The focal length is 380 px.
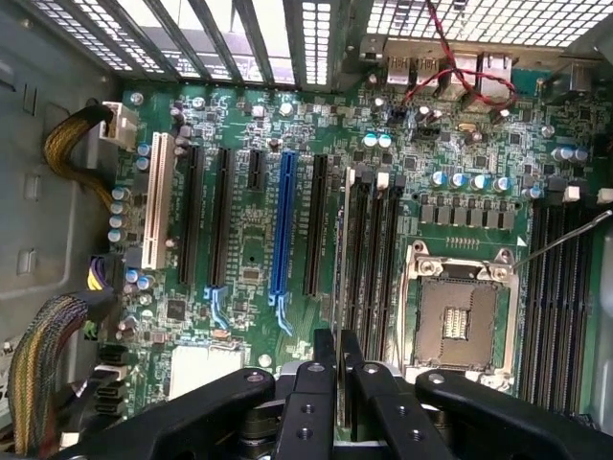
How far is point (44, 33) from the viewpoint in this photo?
0.617 feet

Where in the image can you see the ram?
(341, 249)

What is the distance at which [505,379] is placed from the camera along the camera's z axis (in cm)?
24.1

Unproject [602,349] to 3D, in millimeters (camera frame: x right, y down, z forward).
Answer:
(187, 73, 235)

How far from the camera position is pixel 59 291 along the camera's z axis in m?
0.216

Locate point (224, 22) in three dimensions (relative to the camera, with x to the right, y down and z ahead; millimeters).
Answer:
(-38, -100, 176)

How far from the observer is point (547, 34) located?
0.640ft

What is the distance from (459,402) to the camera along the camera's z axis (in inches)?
3.73

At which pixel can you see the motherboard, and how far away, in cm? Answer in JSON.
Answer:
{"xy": [249, 125], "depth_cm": 24.9}

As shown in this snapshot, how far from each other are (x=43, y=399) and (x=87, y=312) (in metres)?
0.042

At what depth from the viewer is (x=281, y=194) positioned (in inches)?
9.37

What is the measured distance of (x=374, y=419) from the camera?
8.8 cm

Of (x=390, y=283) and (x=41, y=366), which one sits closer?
(x=41, y=366)

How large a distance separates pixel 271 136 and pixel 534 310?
8.03 inches

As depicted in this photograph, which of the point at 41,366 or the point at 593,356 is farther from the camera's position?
the point at 593,356

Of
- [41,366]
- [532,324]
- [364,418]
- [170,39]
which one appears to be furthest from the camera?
[532,324]

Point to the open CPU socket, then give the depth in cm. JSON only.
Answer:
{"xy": [460, 316], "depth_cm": 24.3}

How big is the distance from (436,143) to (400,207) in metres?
0.048

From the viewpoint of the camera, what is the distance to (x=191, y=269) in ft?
0.802

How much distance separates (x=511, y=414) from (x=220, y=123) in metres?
0.225
